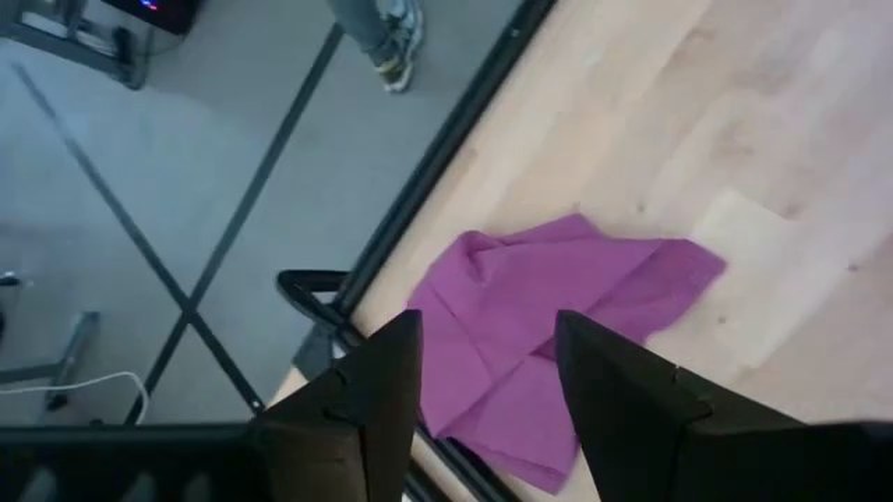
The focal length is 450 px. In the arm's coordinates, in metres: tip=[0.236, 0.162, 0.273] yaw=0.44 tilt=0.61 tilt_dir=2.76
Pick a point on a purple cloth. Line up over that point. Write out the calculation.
Purple cloth: pixel (500, 283)
Where the gripper would land: (611, 305)
Error right in the image ≈ -0.085 m
Error up in the image ≈ 0.018 m
Image right, in the arm's axes = (cos(yaw), sin(yaw)) = (cos(0.44), sin(0.44)) = (0.905, 0.426)
Image up, in the arm's axes = (-sin(yaw), cos(yaw)) = (-0.426, 0.905)
Move = error right * image right + error up * image up = -0.085 * (0.905, 0.426) + 0.018 * (-0.426, 0.905) = (-0.085, -0.020) m
Target = tip + move = (0.236, 0.162) + (-0.085, -0.020) = (0.151, 0.142) m
Distance to move = sqrt((-0.085)^2 + (-0.020)^2) = 0.087 m
Already lined up (within 0.02 m)? 0.087 >= 0.02, so no
